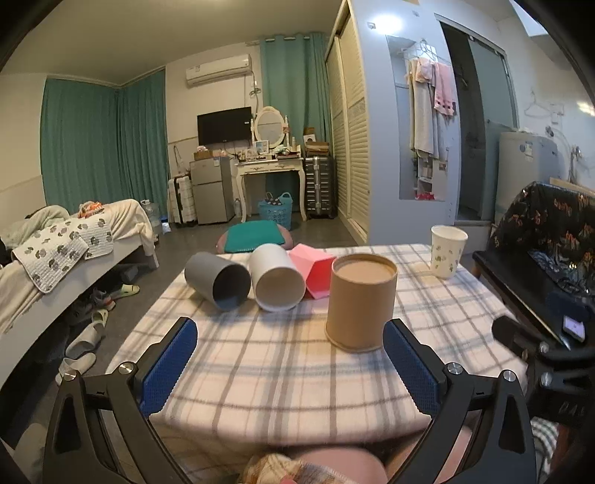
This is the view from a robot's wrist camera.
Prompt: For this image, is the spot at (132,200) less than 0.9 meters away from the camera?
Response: Nope

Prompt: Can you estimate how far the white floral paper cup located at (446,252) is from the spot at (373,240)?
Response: 1.179 meters

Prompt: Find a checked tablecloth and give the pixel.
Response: (282,365)

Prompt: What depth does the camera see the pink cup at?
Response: 0.320 meters

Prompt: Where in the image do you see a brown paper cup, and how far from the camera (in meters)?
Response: (360,302), 0.214 meters

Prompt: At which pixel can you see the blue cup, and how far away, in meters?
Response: Not in frame

